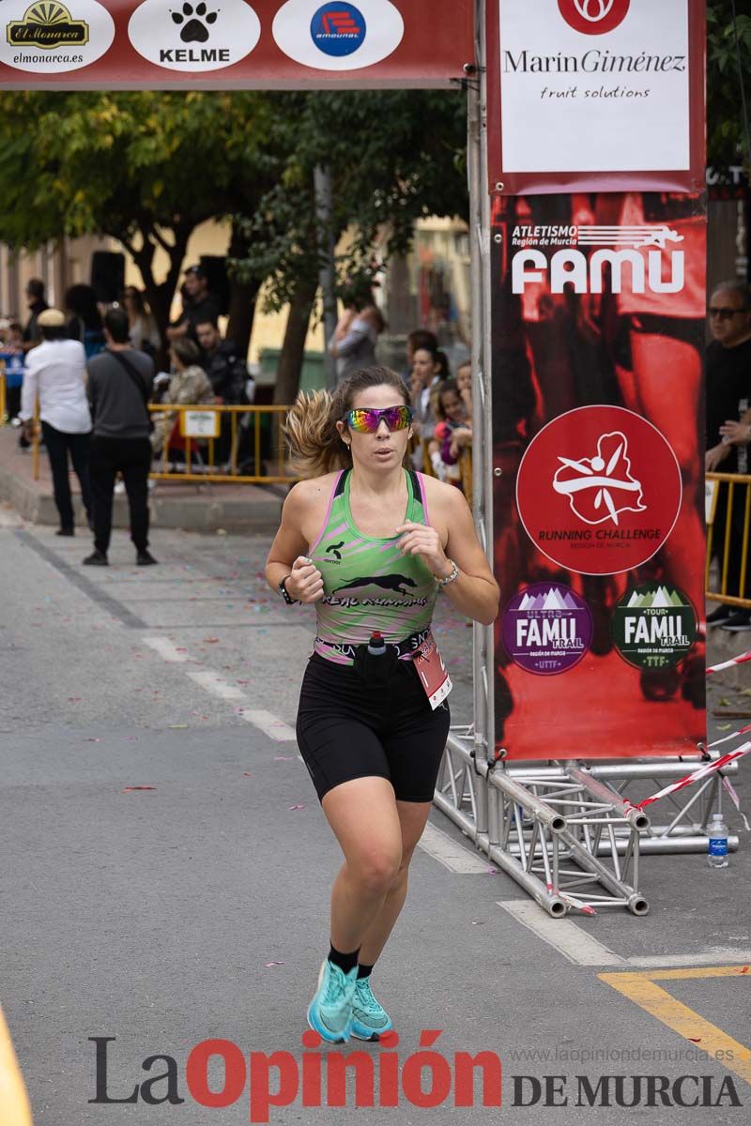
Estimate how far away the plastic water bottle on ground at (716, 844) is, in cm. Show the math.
Edge pixels: (718, 813), (718, 868)
Physical size: about 20.8 cm
Size in the image = 868 - 813 = 55 px
Focal length: about 1850 px
Depth = focal length * physical size / size in the image = 1850 * 20.8 / 55 = 699.6 cm
